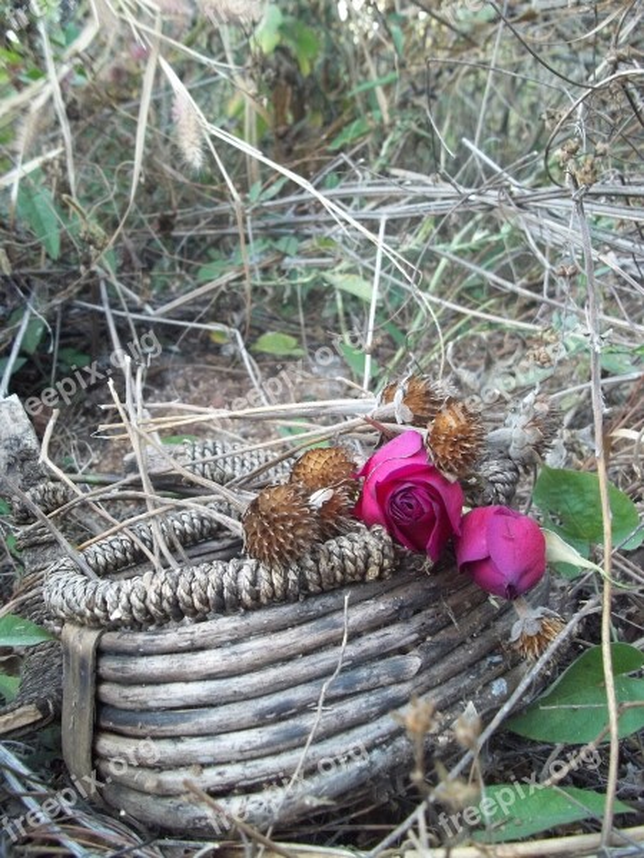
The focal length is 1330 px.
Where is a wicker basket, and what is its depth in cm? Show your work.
Position in the image: (278, 699)
Edges: (63, 751), (505, 635)
Span in pixels = √((505 - 63)² + (751 - 635)²) = 457 px
Real span ≈ 18.5 cm
Distance = focal length · real span / span in pixels = 1330 · 18.5 / 457 = 53.8 cm
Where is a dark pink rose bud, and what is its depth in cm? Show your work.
Position in the image: (410, 496)
Edges: (379, 449), (442, 548)
Span in pixels = √((442 - 379)² + (548 - 449)²) = 117 px
Real span ≈ 4.8 cm
Distance = focal length · real span / span in pixels = 1330 · 4.8 / 117 = 54.6 cm
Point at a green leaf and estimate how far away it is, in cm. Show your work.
Position in the image: (537, 810)
Edges: (452, 818), (631, 808)
Span in pixels = √((631 - 452)² + (818 - 808)²) = 179 px
Real span ≈ 7.1 cm
Distance = focal length · real span / span in pixels = 1330 · 7.1 / 179 = 52.8 cm
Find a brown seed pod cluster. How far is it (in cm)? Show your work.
Position in the image: (301, 508)
Edges: (252, 556), (351, 459)
Span in pixels = √((351 - 252)² + (556 - 459)²) = 139 px
Real span ≈ 5.7 cm
Distance = focal length · real span / span in pixels = 1330 · 5.7 / 139 = 54.5 cm
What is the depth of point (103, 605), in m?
0.549
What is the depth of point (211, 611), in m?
0.542
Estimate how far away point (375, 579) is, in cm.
55.4
